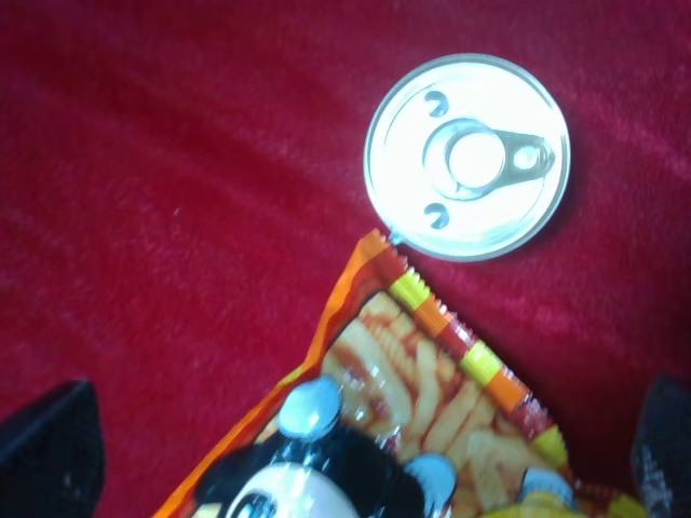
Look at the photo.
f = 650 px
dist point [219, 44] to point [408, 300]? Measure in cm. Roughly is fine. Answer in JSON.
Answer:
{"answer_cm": 12}
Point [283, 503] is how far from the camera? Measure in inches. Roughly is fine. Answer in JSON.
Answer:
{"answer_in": 8}
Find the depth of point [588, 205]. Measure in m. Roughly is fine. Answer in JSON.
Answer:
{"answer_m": 0.24}
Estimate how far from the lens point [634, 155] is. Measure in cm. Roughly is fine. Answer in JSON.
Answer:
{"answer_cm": 24}
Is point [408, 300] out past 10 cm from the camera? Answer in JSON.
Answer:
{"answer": true}
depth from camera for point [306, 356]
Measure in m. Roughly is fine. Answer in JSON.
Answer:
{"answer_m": 0.22}
